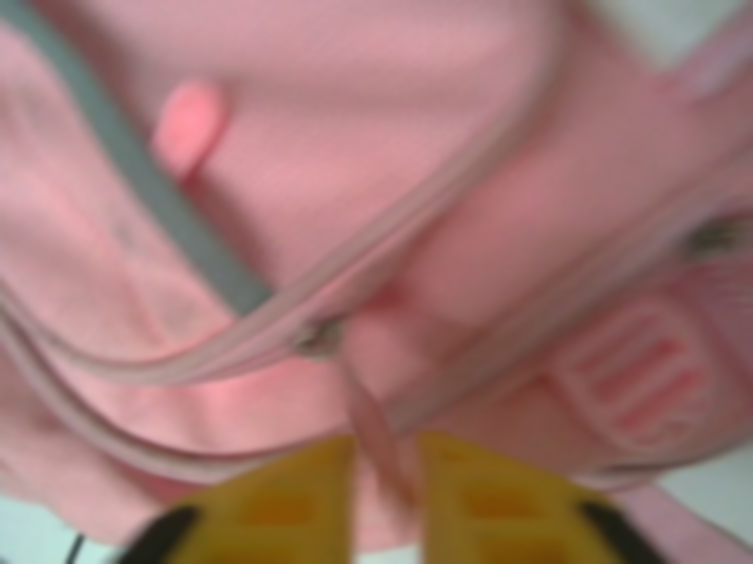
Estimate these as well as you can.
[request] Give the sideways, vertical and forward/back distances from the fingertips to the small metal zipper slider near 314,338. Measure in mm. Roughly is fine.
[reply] Left by 17 mm, up by 11 mm and forward by 27 mm
